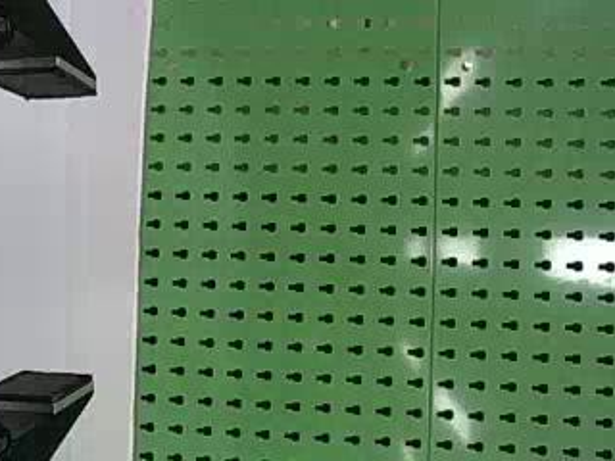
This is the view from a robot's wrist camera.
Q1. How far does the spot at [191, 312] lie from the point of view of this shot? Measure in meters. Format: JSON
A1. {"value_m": 0.765}

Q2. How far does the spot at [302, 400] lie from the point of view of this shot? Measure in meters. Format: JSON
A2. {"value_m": 0.759}

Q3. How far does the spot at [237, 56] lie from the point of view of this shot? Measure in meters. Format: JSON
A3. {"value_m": 0.725}

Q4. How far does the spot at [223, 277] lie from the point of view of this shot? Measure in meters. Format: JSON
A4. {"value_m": 0.762}

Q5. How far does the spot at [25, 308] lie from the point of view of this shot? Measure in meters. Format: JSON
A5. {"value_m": 0.614}

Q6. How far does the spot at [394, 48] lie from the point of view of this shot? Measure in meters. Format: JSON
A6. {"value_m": 0.718}

